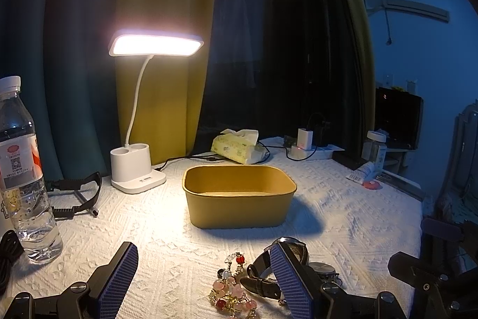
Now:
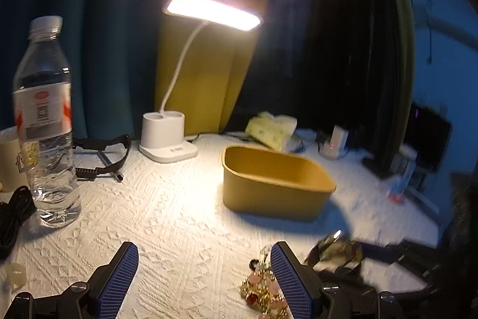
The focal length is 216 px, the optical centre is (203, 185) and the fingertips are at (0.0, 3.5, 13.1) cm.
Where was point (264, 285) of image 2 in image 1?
[230, 291]
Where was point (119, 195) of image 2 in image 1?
[95, 228]
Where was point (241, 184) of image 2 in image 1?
[202, 202]
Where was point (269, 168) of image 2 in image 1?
[232, 182]
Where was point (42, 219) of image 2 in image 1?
[30, 257]
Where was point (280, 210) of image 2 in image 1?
[244, 219]
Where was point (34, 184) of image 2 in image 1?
[18, 227]
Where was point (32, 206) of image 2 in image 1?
[19, 247]
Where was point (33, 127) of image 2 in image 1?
[9, 177]
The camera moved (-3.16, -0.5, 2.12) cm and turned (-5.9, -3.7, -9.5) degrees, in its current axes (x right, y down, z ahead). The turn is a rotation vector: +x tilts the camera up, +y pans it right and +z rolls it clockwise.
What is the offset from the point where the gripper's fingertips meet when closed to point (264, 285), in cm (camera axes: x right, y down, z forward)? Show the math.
Same point in image 1: (230, 291)
Lens distortion: too large to triangulate
Estimated depth ≈ 17.9 cm
Right of the camera ≈ 5.6 cm
Down from the camera ≈ 9.2 cm
Offset = (right, down, depth) - fingertips = (5.6, 9.2, 17.9) - (0.0, 3.5, 13.1) = (5.6, 5.7, 4.8) cm
Between the fingers? no
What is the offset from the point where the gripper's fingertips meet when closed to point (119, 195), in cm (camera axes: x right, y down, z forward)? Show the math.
Same point in image 1: (95, 228)
Lens distortion: too large to triangulate
Estimated depth ≈ 28.0 cm
Right of the camera ≈ -11.6 cm
Down from the camera ≈ 1.3 cm
Offset = (right, down, depth) - fingertips = (-11.6, 1.3, 28.0) - (0.0, 3.5, 13.1) = (-11.6, -2.2, 14.9) cm
Between the fingers? no
